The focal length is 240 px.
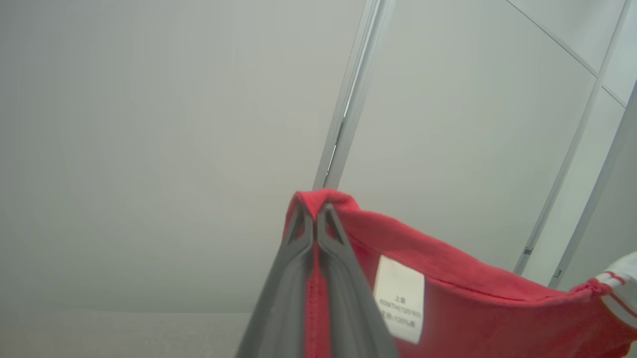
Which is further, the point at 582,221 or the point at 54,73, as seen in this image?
the point at 582,221

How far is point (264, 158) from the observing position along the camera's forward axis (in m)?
0.595

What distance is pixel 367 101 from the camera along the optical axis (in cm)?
63.3

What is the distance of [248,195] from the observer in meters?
0.609

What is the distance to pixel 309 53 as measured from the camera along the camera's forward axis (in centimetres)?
54.1

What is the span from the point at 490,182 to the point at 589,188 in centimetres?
39.4

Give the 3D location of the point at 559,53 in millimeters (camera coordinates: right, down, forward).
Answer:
(762, -437, 726)

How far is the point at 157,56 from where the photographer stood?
454 millimetres

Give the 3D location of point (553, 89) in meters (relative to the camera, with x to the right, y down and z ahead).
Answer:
(0.777, -0.337, 0.767)

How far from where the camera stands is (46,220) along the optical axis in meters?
0.477

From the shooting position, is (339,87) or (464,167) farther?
(464,167)

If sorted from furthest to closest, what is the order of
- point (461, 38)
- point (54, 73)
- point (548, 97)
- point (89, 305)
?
point (548, 97), point (461, 38), point (89, 305), point (54, 73)

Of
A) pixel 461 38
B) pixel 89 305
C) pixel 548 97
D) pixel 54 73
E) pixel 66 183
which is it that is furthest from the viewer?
pixel 548 97

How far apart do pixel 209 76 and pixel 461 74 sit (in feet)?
2.120

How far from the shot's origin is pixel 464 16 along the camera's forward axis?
605mm

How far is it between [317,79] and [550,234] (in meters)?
1.090

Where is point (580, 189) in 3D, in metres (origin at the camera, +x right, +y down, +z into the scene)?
(0.994, -0.009, 0.881)

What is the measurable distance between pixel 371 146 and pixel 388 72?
0.626 feet

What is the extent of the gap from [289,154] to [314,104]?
137mm

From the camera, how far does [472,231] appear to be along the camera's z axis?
2.963ft

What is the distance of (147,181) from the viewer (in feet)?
1.717

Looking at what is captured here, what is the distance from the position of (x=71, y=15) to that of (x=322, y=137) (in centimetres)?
52.5
